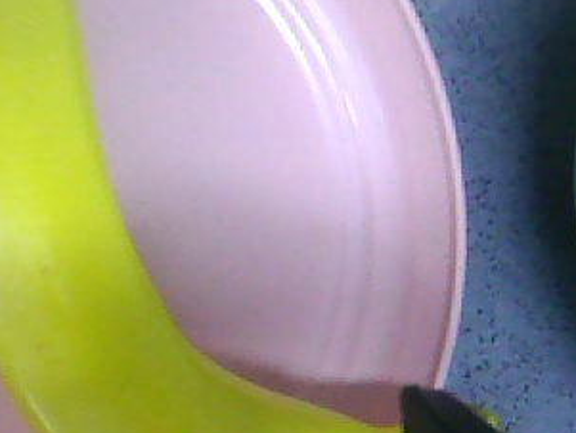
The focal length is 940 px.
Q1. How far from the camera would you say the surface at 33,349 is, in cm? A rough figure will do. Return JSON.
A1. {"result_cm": 16}

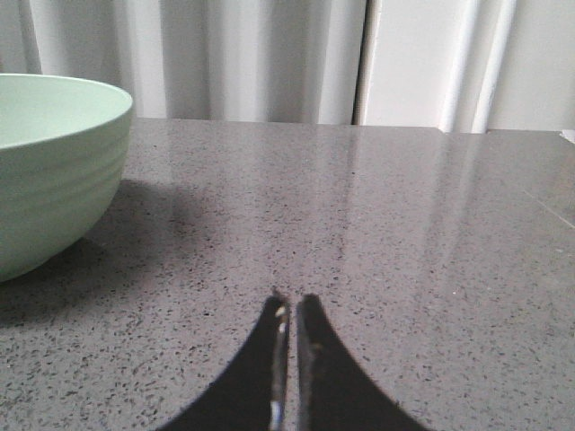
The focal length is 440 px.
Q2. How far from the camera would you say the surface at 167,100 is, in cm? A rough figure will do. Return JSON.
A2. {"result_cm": 62}

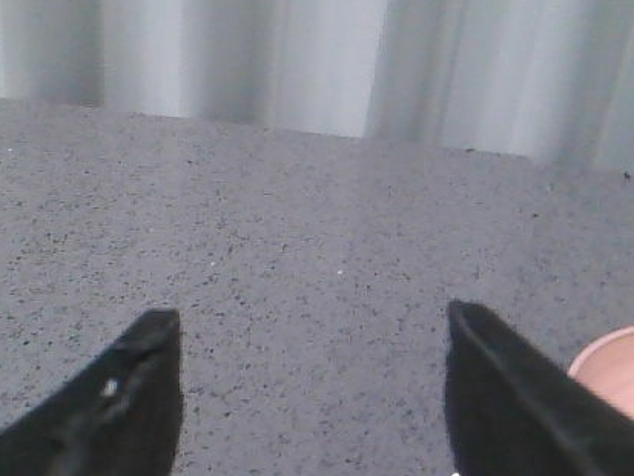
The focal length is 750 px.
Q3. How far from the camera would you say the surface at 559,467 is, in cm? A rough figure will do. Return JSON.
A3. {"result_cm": 8}

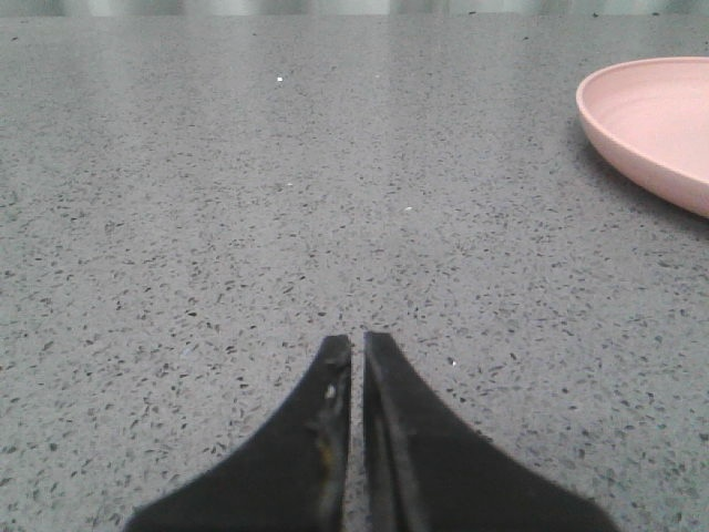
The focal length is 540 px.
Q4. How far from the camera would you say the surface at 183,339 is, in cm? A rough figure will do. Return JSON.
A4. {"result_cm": 18}

